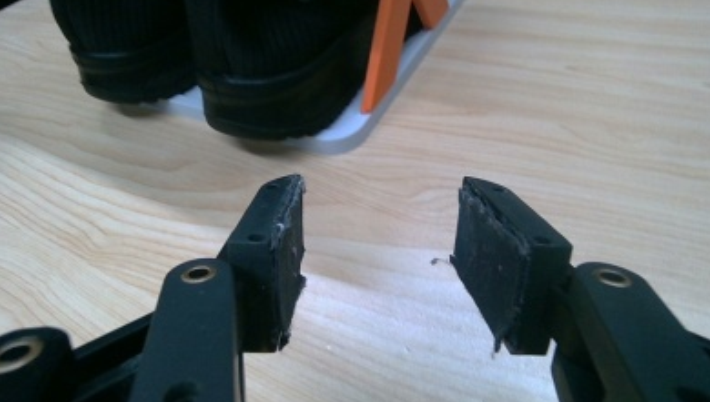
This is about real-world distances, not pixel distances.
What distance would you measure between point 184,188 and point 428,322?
165mm

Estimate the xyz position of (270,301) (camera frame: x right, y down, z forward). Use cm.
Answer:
(-1.7, 2.0, 7.8)

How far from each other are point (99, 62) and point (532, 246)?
0.295m

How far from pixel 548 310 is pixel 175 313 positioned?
66 mm

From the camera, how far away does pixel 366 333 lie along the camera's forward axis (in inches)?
6.66

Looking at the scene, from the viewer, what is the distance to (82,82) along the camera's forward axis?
0.915ft

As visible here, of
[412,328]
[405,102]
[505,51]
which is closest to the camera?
[412,328]

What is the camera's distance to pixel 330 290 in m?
0.184

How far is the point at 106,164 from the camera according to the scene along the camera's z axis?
0.268 meters

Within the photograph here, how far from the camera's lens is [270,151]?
252 millimetres

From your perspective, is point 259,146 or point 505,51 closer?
point 259,146

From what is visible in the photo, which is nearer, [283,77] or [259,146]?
[283,77]

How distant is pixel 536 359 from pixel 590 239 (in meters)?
0.066

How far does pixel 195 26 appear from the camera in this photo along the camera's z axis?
0.658 feet

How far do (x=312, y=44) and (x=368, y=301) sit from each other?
0.140m

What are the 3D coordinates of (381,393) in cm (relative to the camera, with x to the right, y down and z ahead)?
(1.0, 7.4, 15.4)

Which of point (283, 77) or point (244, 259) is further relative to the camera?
point (283, 77)

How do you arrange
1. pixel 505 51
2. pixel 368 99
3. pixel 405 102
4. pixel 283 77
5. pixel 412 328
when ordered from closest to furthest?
pixel 412 328, pixel 283 77, pixel 368 99, pixel 405 102, pixel 505 51

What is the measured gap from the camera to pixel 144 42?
26.5cm

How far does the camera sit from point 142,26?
26.2 centimetres

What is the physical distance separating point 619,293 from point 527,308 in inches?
0.66

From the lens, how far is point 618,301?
0.063 meters

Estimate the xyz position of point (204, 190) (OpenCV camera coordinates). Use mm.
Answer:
(-91, -7, 238)
